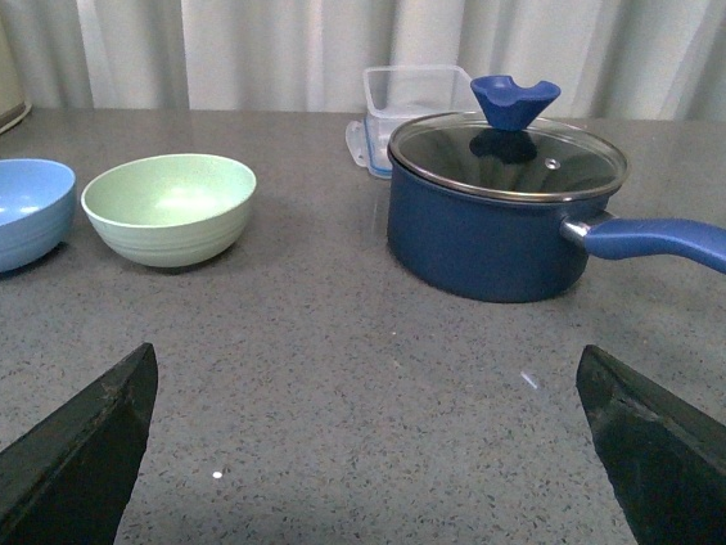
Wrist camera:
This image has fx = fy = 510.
Relative to the end effector, the pot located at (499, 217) falls on the right.
The separation between the fingertips and the green bowl located at (167, 211) measures 391 mm.
The along-axis distance from the fingertips to the blue bowl located at (10, 229) works out to 235 mm.
The blue bowl located at (10, 229) is positioned to the gripper's left.
